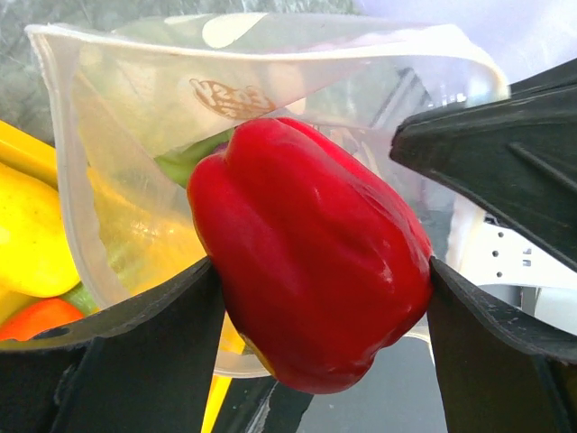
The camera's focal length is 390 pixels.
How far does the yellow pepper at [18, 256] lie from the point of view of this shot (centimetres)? 21.2 centimetres
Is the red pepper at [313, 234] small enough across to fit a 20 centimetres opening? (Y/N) Y
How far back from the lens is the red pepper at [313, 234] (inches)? 4.4 inches
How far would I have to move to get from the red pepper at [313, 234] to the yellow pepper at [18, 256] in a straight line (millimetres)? 200 millimetres
